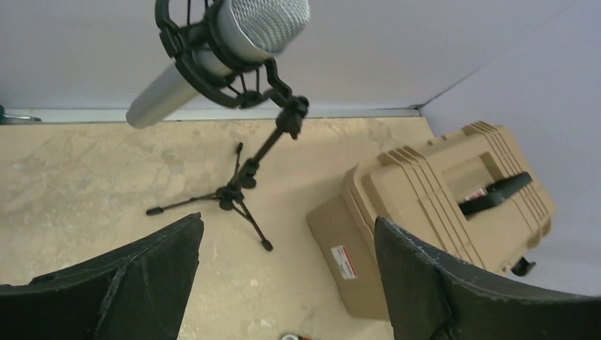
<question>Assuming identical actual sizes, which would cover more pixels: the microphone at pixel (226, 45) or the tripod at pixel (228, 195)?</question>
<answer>The microphone</answer>
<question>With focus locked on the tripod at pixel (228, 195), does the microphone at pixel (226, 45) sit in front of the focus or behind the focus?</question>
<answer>In front of the focus</answer>
